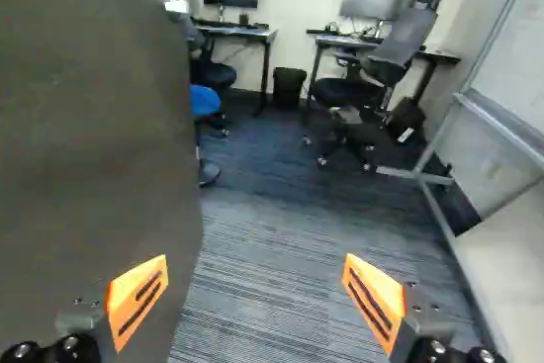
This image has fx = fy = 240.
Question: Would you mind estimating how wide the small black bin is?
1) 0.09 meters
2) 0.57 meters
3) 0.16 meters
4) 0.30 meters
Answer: 4

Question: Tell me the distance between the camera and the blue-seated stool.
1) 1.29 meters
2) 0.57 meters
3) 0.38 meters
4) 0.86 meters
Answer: 1

